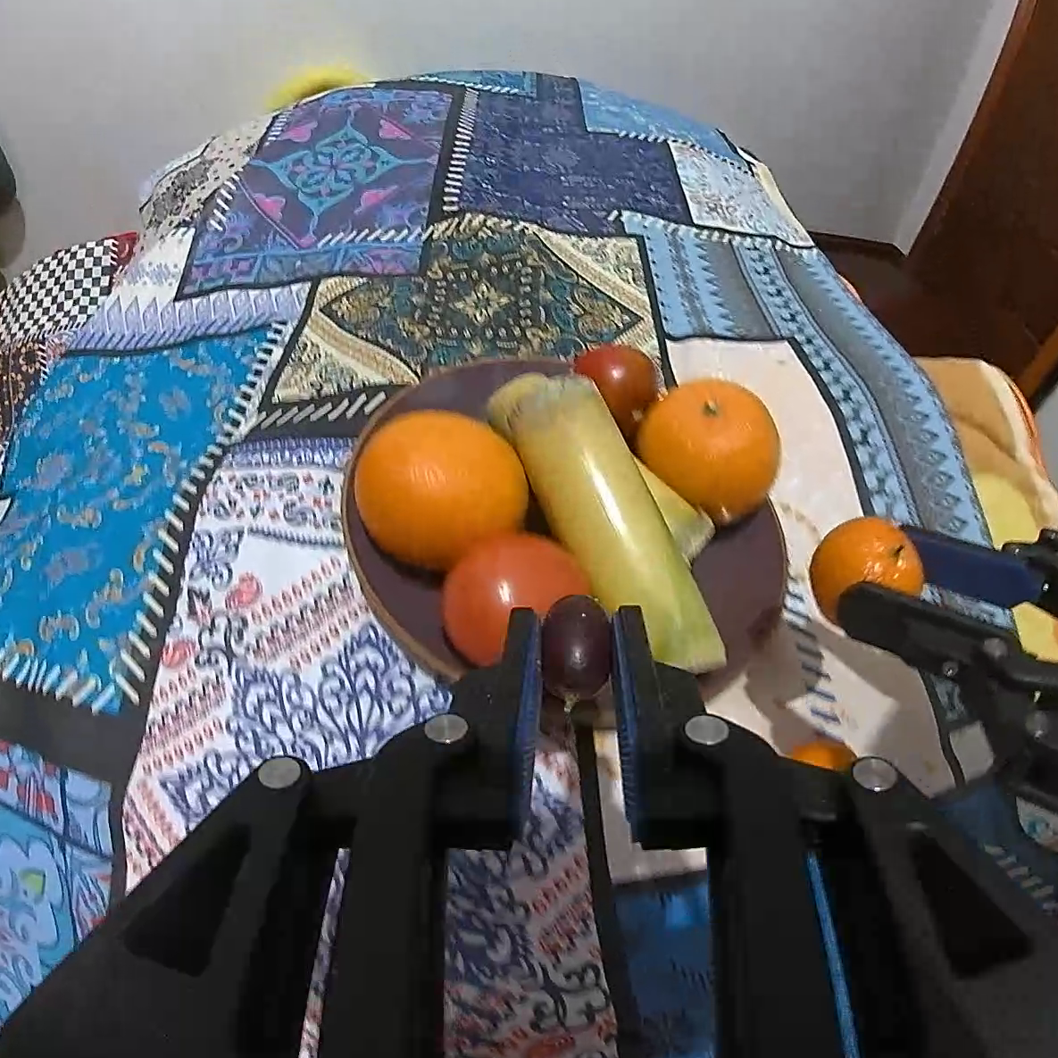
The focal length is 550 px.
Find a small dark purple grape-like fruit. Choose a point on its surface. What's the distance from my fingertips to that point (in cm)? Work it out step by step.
Where the fingertips would meet: pixel (579, 628), depth ≈ 13.1 cm
Small dark purple grape-like fruit: pixel (576, 645), depth ≈ 11.4 cm
Ahead = object depth - fingertip depth = 11.4 - 13.1 = -1.7 cm
Right of the fingertips ≈ -0.1 cm
Down from the fingertips ≈ -0.1 cm
Distance = sqrt(ahead^2 + right^2 + down^2) = sqrt((-1.7)^2 + (-0.1)^2 + (-0.1)^2) = 1.7 cm
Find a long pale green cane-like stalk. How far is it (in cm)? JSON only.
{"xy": [610, 524], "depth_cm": 18.2}
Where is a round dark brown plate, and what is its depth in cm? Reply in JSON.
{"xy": [757, 575], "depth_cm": 23.1}
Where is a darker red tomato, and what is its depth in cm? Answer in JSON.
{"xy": [620, 374], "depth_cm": 25.2}
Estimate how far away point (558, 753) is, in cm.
16.9
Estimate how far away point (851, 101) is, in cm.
128.8
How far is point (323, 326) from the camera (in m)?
0.306
